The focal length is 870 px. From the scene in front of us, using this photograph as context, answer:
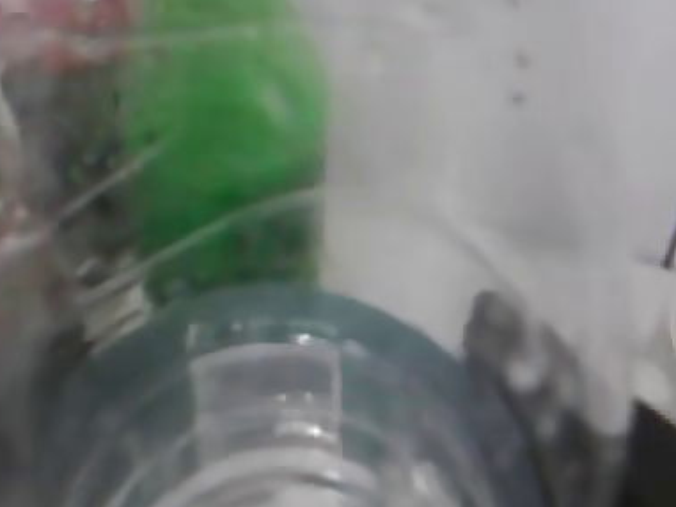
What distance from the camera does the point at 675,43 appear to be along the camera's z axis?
13.24 inches

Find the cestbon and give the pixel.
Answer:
(251,371)

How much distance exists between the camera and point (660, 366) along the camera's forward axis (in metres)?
0.278

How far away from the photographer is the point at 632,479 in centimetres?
7.8

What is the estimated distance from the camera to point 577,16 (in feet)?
1.130
